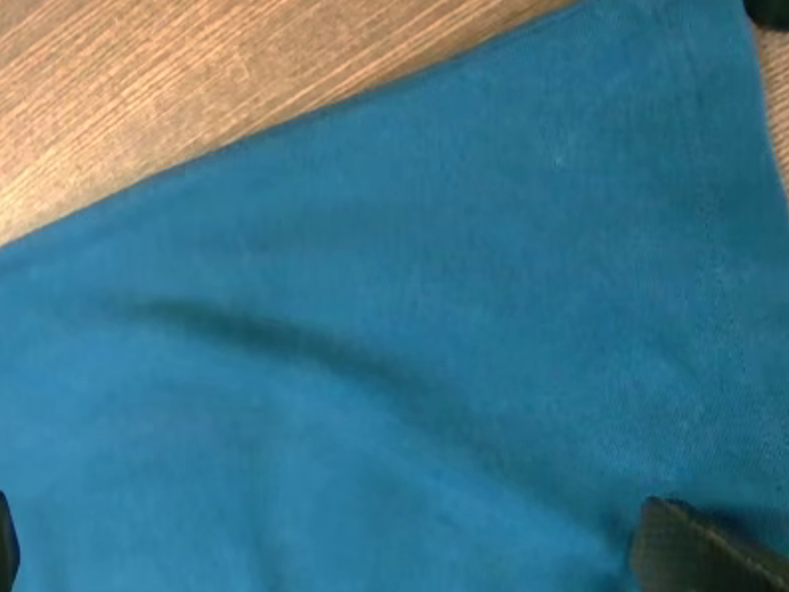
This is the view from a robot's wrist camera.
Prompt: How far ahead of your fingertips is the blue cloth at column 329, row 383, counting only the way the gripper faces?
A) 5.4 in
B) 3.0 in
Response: A) 5.4 in

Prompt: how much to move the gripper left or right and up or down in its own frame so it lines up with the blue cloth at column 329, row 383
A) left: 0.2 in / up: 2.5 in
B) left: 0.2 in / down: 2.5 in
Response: B) left: 0.2 in / down: 2.5 in

